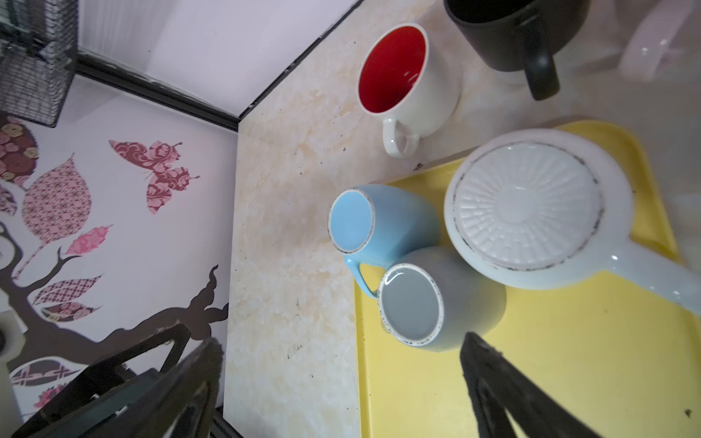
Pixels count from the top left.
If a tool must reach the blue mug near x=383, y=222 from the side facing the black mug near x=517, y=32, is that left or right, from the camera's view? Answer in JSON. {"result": "right"}
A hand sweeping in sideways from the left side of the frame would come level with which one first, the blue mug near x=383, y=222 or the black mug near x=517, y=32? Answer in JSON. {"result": "the blue mug"}
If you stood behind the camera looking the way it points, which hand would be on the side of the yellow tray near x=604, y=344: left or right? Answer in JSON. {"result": "right"}
